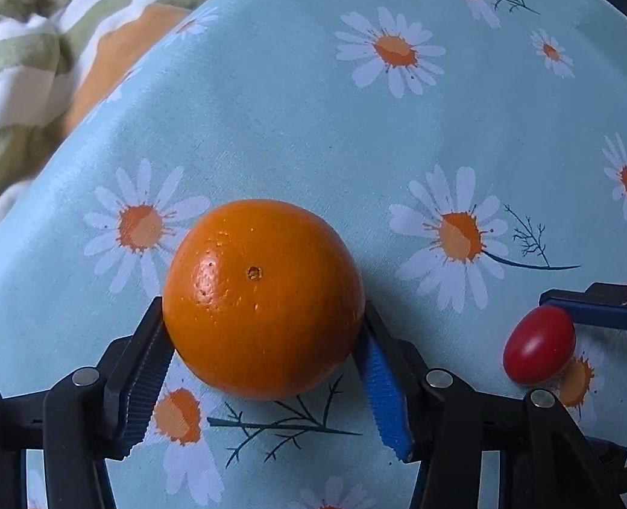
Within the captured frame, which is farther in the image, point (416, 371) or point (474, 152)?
point (474, 152)

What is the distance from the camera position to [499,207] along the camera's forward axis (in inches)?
6.15

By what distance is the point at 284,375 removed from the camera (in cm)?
9.2

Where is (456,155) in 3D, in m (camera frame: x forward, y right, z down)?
(0.158, 0.067, -0.044)

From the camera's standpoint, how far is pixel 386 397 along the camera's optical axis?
3.42 inches

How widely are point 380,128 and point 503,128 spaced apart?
0.070 m

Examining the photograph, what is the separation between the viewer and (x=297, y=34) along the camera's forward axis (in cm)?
16.0

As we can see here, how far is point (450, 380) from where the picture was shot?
83mm

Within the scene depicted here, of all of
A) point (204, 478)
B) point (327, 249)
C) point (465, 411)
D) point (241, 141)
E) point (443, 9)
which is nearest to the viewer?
point (465, 411)

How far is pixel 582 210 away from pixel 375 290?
0.132m

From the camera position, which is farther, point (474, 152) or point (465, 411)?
point (474, 152)

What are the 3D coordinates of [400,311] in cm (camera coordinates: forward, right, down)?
(14.1, 3.4, 2.3)

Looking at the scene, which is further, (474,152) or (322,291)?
(474,152)

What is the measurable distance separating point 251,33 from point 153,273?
12.3cm

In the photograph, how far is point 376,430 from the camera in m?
0.132

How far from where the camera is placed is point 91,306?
0.126 m

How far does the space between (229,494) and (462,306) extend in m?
0.119

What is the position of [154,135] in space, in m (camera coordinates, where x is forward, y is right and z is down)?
(0.141, -0.067, -0.050)

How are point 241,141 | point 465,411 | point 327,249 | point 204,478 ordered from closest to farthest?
point 465,411
point 327,249
point 204,478
point 241,141

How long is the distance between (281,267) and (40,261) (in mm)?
111

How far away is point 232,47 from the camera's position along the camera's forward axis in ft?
0.506

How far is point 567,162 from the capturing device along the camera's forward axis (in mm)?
169

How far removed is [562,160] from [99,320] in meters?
0.237
